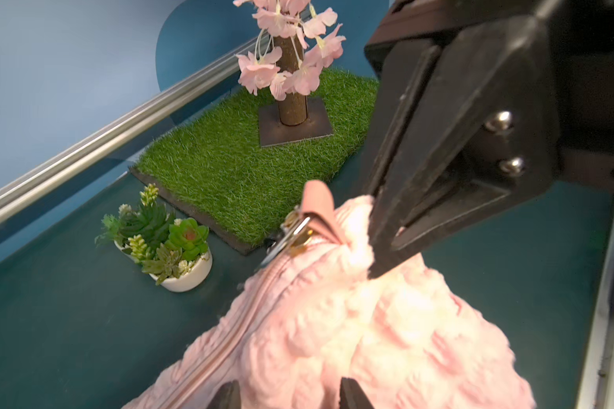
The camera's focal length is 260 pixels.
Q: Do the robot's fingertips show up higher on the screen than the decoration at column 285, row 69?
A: no
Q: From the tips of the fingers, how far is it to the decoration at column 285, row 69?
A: roughly 10.8 in
